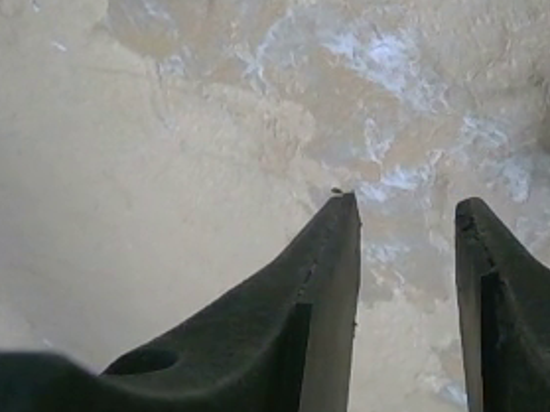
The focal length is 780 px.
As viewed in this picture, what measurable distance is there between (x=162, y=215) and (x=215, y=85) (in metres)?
0.071

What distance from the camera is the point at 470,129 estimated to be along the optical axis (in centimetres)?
15.7

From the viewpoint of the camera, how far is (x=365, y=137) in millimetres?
180

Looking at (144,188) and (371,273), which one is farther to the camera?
(144,188)

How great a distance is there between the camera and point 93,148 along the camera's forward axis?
0.880 ft

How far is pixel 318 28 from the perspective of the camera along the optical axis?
0.170 m

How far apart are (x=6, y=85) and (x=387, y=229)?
0.156m

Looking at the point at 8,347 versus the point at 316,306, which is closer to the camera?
the point at 316,306

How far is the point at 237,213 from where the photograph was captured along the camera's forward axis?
0.235 metres

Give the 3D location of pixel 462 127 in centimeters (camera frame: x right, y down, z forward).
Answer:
(3.9, -1.6, 15.9)

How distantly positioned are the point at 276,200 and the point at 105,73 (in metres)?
0.065

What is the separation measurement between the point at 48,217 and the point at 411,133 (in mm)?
196

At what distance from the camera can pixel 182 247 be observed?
0.879 feet

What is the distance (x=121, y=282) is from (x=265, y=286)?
218 millimetres

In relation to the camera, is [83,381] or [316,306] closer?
[83,381]

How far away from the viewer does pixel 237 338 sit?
0.089 metres

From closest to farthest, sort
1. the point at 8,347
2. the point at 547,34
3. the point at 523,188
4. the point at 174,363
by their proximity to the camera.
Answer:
the point at 174,363
the point at 547,34
the point at 523,188
the point at 8,347

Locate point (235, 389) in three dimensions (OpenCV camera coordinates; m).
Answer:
(-0.003, 0.015, 0.068)

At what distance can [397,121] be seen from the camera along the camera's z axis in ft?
0.558

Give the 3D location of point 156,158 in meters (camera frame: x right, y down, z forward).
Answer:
(-0.035, -0.015, 0.246)

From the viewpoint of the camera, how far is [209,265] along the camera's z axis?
10.35 inches

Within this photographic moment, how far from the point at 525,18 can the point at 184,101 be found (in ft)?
0.361

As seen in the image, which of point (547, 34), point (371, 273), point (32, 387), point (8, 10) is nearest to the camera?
point (32, 387)
